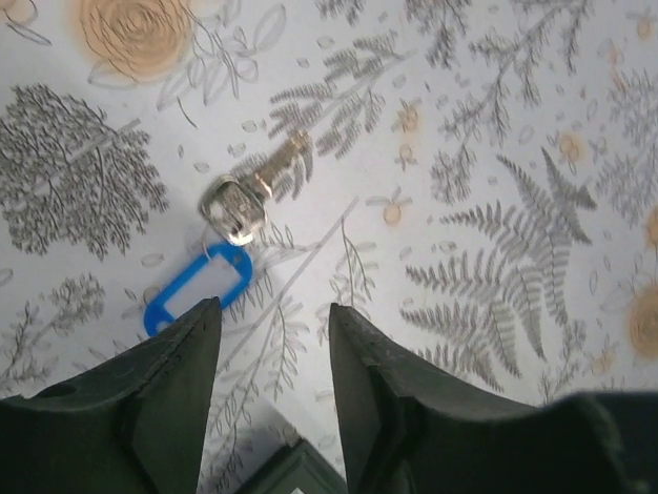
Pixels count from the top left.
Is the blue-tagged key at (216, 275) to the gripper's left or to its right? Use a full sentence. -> Horizontally, the blue-tagged key at (216, 275) is offset from the gripper to the left.
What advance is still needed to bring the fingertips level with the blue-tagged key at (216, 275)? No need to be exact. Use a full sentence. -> Only counting the approach direction, the blue-tagged key at (216, 275) is forward of the fingertip plane by 0.03 metres.
